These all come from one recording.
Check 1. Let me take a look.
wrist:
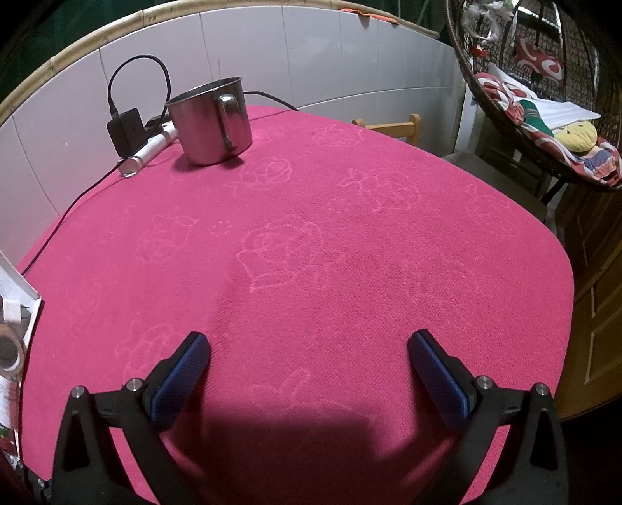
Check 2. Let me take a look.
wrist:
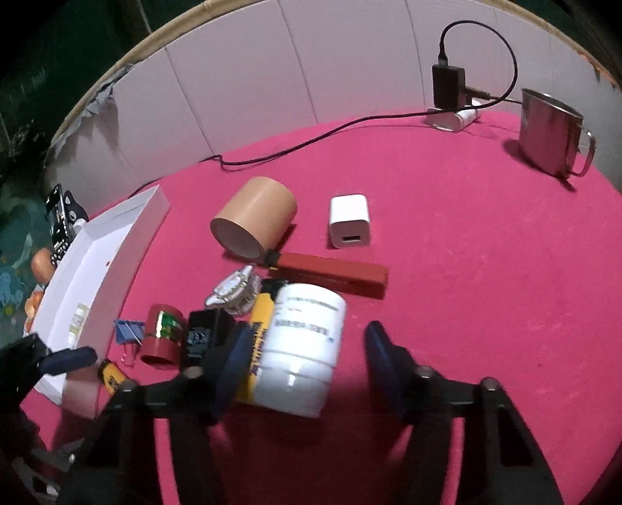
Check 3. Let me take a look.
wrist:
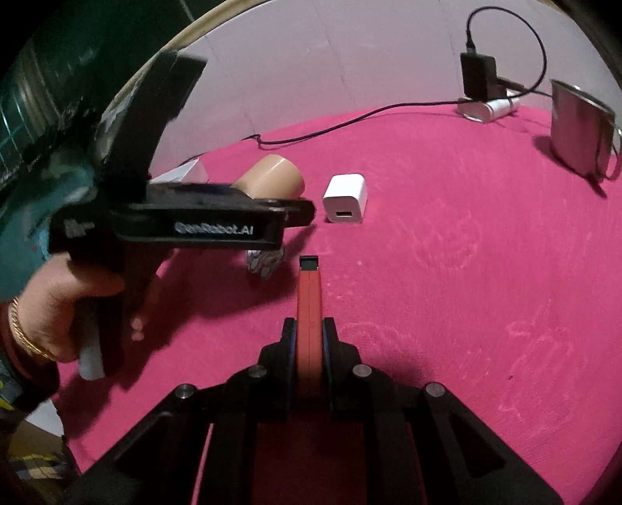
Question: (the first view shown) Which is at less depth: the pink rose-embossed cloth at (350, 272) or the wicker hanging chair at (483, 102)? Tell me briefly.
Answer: The pink rose-embossed cloth is in front.

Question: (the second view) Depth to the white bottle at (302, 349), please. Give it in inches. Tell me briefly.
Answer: About 3.7 in.

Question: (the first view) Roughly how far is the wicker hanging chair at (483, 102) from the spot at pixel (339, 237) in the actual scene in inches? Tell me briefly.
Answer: 34.0 in

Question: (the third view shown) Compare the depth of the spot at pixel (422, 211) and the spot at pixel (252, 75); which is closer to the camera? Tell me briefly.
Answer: The nearer one is the spot at pixel (422, 211).

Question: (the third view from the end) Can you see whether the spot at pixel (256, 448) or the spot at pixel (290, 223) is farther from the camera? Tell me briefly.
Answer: That would be the spot at pixel (290, 223).

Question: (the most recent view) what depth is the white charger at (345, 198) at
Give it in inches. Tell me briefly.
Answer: The depth is 6.3 in.

